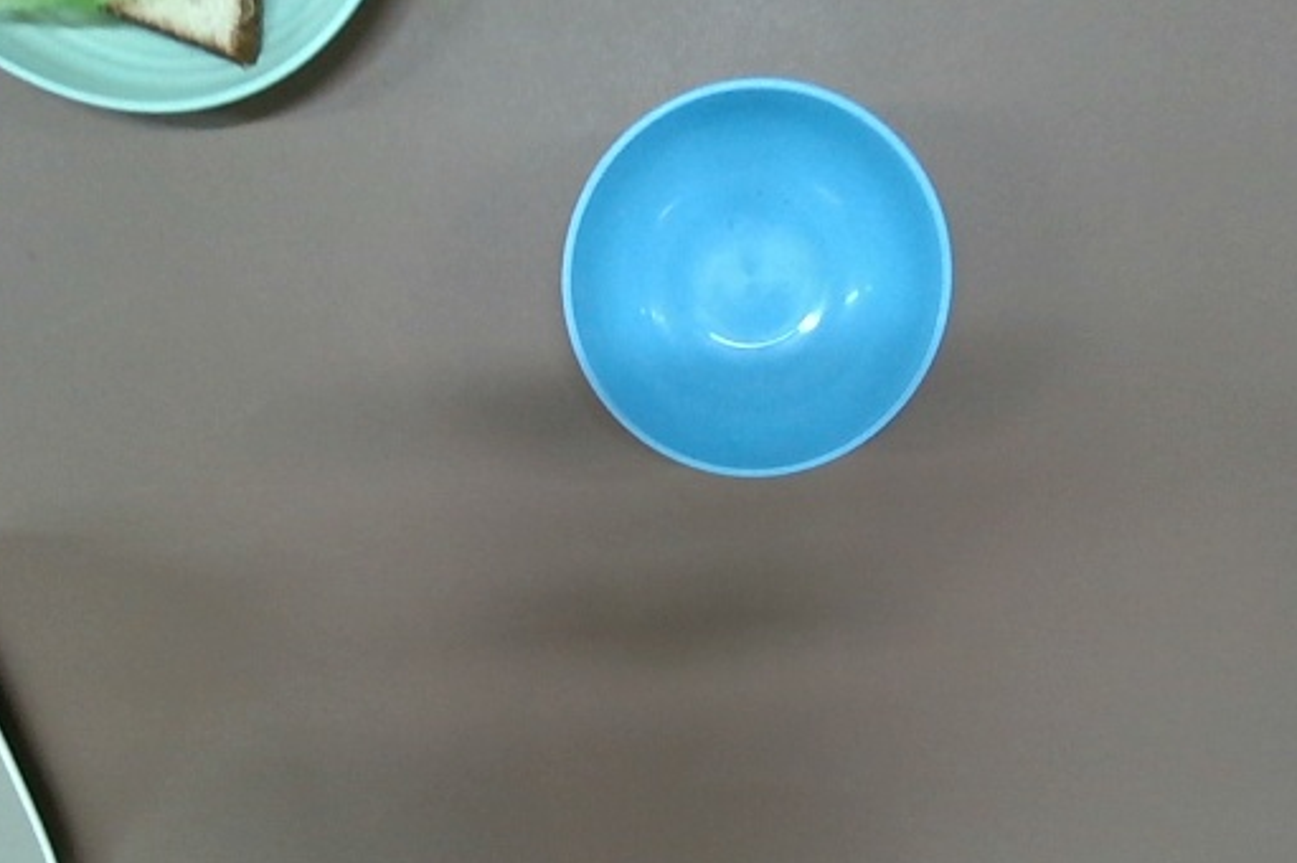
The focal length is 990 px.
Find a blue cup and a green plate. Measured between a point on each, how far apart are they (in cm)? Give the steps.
Blue cup: at (757, 255), depth ≈ 37.3 cm
Green plate: at (110, 64), depth ≈ 34.9 cm
Gap across the image ≈ 24.1 cm
Depth gap = 37.3 − 34.9 = 2.4 cm
Straight-line distance = √(gap across the image² + depth gap²) = √(24.1² + 2.4²) = 24.2 cm
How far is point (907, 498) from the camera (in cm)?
42.1
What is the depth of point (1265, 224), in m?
0.382
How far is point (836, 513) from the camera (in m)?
0.423
